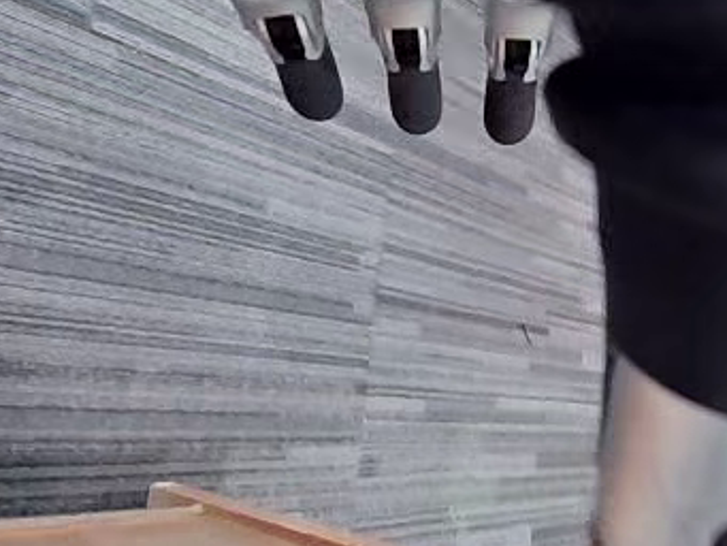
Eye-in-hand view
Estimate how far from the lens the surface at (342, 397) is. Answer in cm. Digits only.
81.0
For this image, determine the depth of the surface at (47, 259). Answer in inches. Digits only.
24.7
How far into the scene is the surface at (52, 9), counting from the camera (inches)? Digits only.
25.0
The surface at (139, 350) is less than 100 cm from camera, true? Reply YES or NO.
YES
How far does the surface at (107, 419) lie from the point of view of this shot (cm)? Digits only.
64.9
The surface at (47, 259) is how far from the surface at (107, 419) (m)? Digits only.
0.152
